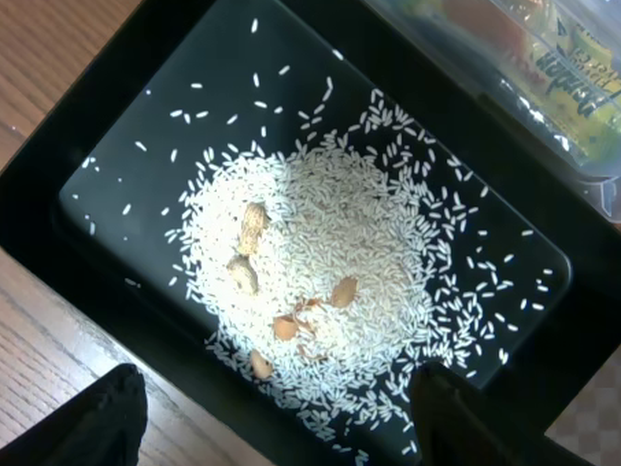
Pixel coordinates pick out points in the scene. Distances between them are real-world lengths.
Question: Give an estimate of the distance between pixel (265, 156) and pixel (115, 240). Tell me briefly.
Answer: About 0.091 metres apart.

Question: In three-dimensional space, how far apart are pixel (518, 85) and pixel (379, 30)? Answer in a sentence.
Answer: I get 0.084 metres.

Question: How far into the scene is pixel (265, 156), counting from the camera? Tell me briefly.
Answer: Around 0.235 metres.

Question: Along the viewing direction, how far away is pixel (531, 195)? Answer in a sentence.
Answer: The camera is 0.239 metres from pixel (531, 195).

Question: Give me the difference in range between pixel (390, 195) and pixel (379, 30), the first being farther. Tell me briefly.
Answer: About 0.036 metres.

